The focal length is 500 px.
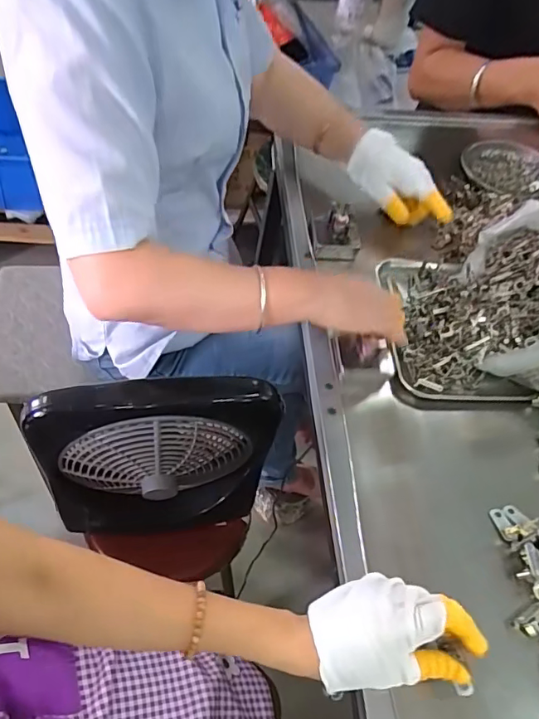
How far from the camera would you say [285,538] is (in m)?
1.218

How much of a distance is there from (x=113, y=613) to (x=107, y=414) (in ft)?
0.820

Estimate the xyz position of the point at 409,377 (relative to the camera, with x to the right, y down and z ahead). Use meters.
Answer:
(0.143, 0.029, 0.576)

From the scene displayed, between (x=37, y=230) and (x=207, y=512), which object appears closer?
(x=207, y=512)

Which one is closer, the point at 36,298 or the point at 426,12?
the point at 36,298

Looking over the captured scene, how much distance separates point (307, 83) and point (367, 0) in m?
1.344

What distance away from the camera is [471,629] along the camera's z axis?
0.343m

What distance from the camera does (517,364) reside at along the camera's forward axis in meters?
0.562

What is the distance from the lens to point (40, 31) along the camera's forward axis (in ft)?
1.408

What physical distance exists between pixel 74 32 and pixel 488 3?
0.975 metres

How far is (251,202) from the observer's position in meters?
1.759

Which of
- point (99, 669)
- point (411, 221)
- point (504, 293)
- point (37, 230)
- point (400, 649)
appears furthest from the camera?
point (37, 230)

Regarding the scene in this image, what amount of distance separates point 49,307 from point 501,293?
69.8 centimetres

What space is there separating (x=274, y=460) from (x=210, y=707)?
63.2cm

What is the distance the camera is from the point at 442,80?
1128 mm

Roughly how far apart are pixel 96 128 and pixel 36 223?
56.12 inches

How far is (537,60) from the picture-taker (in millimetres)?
996

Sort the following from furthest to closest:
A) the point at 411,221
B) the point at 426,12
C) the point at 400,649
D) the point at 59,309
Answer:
the point at 426,12 → the point at 59,309 → the point at 411,221 → the point at 400,649

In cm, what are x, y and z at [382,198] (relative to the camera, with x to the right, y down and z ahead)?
(13.2, -18.6, 73.7)

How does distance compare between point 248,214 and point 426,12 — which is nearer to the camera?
point 426,12

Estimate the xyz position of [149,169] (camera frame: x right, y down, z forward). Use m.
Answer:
(-0.104, -0.148, 0.453)

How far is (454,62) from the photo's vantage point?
1111mm

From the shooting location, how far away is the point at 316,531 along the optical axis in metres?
1.334
